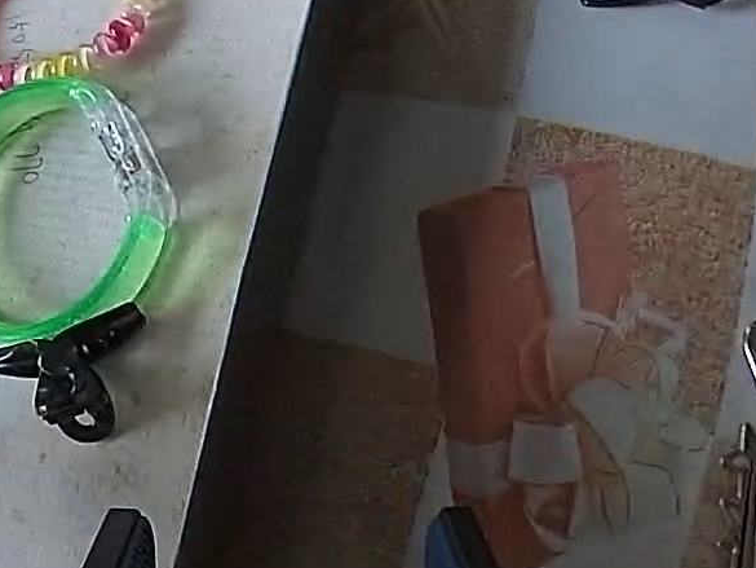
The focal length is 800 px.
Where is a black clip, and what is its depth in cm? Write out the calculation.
Pixel: (73, 397)
Endpoints: (62, 332), (98, 440)
Span in the image = sqrt((98 - 62)**2 + (440 - 332)**2) = 114 px
Actual span ~ 3.0 cm
Depth = focal length * actual span / span in the image = 800 * 3.0 / 114 = 21.1 cm
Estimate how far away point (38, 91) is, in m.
0.210
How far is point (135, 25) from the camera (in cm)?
21.4
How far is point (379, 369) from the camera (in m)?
0.190
